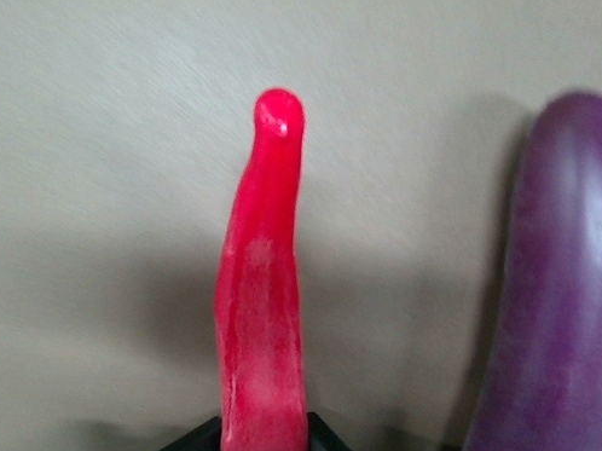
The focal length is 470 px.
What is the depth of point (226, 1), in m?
0.131
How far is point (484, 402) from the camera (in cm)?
13.6
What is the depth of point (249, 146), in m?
0.139
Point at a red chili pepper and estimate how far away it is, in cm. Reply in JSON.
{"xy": [261, 322], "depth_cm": 11.6}
